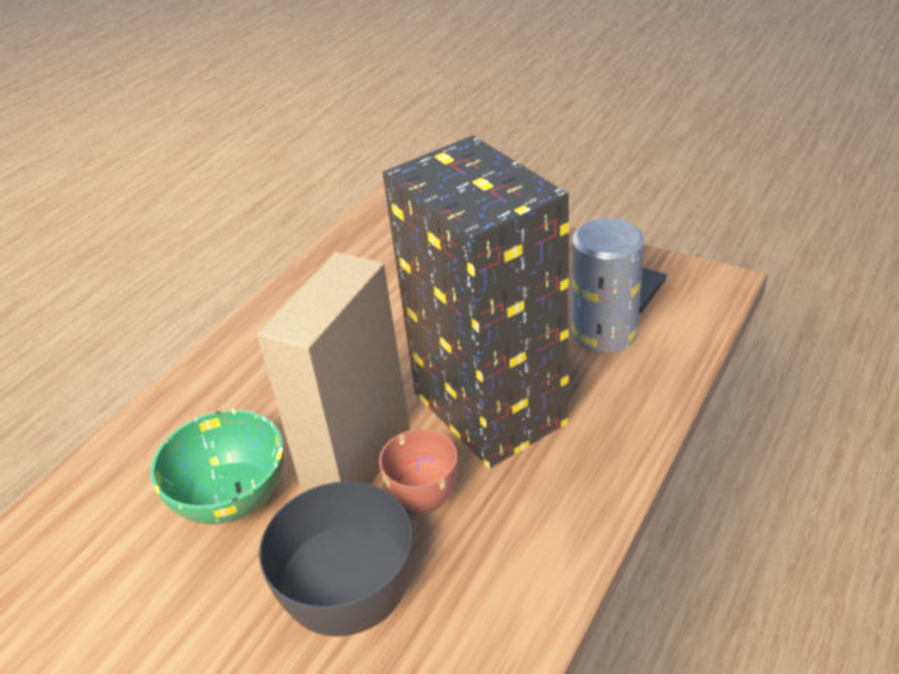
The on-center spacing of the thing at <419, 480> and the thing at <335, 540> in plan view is 0.102 meters.
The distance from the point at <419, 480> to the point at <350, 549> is 0.087 meters.
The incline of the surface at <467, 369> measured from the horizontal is 90°.
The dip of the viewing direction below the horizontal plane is 40°.
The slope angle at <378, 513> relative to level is 80°.
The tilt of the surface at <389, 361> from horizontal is 90°.
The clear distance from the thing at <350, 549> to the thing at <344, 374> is 0.005 meters.
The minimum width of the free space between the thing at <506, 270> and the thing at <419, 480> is 0.030 meters.
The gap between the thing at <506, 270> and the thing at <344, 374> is 0.029 meters.
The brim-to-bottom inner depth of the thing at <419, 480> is 0.041 meters.
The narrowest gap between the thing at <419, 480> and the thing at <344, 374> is 0.016 meters.
